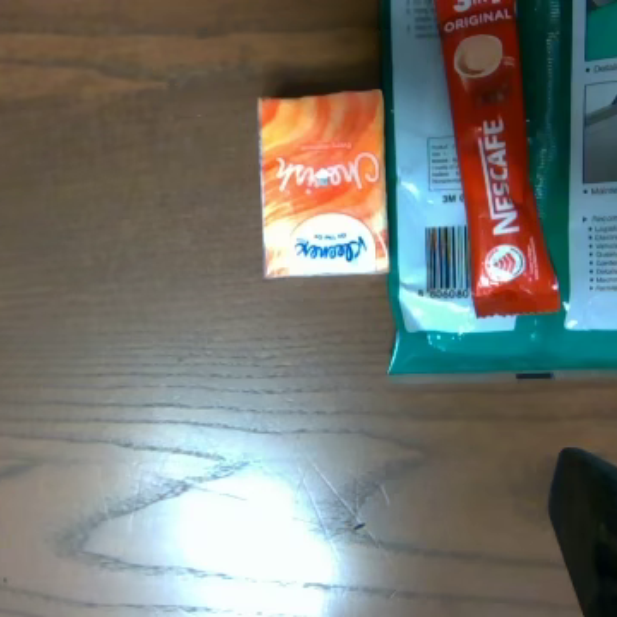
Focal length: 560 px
Input: image from the wrist: is it up or down to get on the orange box at (x=321, y=131)
Output: up
Input: Euclidean distance, fingertips → the packet at (x=515, y=290), in mm?
Output: 173 millimetres
Input: Side offset from my fingertips to the orange box at (x=321, y=131), in mm?
Output: right: 25 millimetres
Input: How far does the TCP still need to travel forward to reach the level of the orange box at (x=321, y=131), in mm?
Output: 159 millimetres
